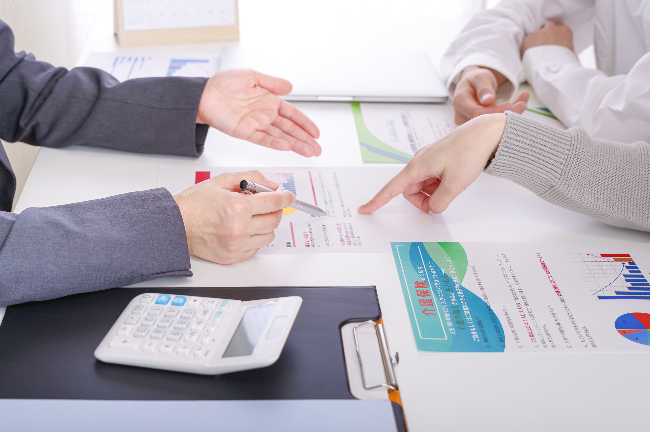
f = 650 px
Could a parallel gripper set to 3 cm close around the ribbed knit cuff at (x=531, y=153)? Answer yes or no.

No.

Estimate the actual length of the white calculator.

I'd guess 15.2 cm.

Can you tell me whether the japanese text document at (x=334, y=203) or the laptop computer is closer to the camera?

The japanese text document is in front.

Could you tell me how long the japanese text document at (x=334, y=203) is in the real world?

I'd put the japanese text document at (x=334, y=203) at 31.4 cm.

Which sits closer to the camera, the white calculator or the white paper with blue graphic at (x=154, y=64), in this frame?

The white calculator is the nearer one.

